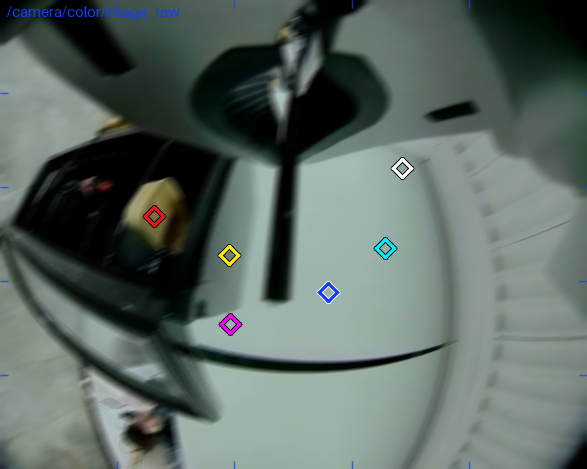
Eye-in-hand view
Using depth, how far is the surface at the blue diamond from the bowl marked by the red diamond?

Around 85.7 centimeters.

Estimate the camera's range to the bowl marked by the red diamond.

Around 24.9 centimeters.

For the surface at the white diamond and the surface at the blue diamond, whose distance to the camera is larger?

The surface at the white diamond.

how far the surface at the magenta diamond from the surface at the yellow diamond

Around 65.9 centimeters.

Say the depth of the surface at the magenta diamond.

Around 73.1 centimeters.

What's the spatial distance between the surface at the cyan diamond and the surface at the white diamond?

Around 88.8 centimeters.

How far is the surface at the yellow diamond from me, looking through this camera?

Around 28.5 centimeters.

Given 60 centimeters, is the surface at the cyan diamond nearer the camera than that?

Nope.

